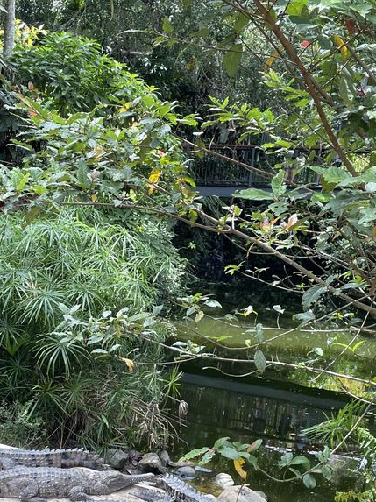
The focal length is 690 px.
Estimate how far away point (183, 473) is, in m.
5.975
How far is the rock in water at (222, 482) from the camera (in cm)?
573.8
